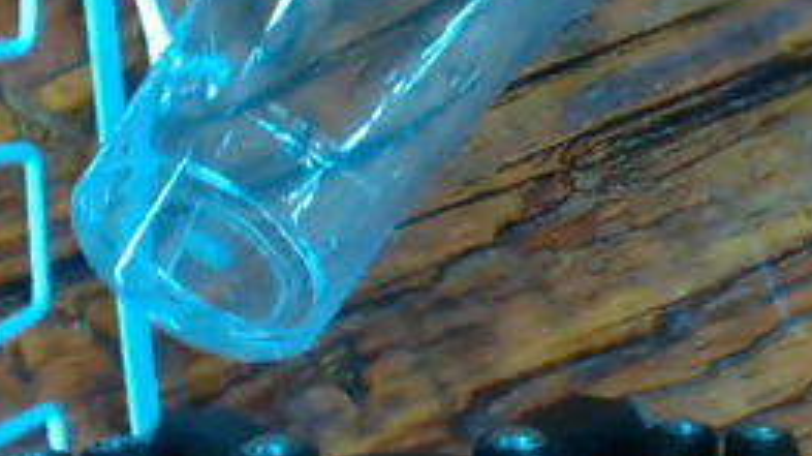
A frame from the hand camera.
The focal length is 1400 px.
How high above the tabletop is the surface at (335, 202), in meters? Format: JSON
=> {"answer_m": 0.042}
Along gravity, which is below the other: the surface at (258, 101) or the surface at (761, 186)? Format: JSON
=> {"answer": "surface at (761, 186)"}
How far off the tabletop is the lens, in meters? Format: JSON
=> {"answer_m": 0.349}
